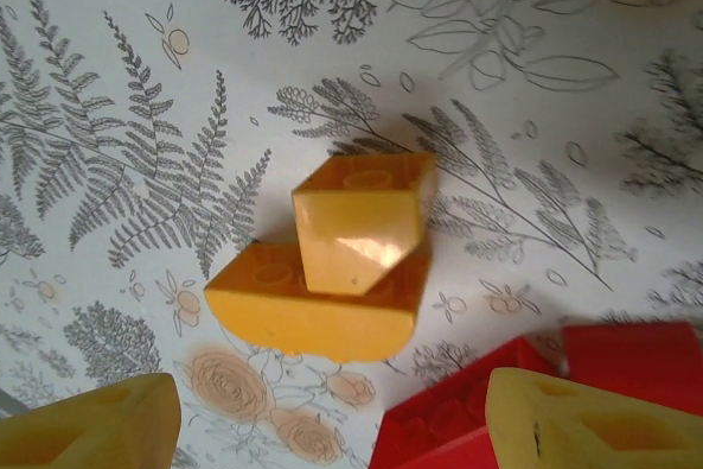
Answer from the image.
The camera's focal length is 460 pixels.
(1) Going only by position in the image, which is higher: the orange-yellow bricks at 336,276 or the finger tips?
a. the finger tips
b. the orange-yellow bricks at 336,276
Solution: b
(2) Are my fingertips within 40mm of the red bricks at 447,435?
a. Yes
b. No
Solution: b
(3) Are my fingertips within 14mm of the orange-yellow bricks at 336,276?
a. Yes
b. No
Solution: b
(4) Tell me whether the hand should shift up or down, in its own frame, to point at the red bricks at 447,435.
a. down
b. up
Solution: a
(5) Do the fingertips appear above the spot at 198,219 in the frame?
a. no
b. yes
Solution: a
